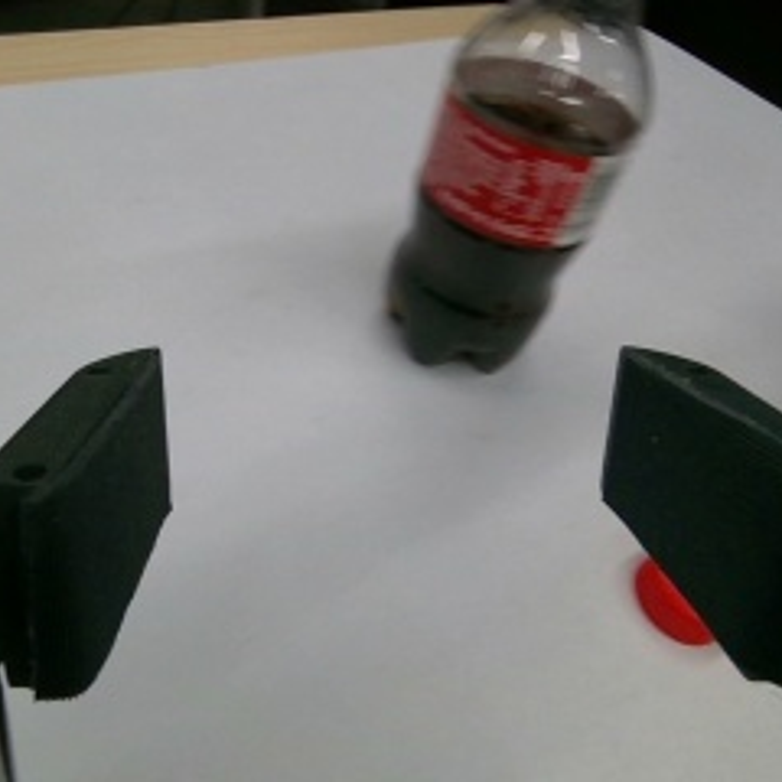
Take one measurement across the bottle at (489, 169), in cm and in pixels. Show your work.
Actual size ~ 5.8 cm
Edges: (429, 151), (600, 203)
Size in the image = sqrt((600 - 429)**2 + (203 - 151)**2) = 179 px
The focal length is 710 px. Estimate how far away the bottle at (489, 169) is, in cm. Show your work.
Depth = focal length * actual size / size in the image = 710 * 5.8 / 179 = 23.0 cm
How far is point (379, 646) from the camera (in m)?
0.199
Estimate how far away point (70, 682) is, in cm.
7.5
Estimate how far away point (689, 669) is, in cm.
21.3
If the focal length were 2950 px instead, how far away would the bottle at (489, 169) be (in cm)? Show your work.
Depth = focal length * actual size / size in the image = 2950 * 5.8 / 179 = 95.6 cm
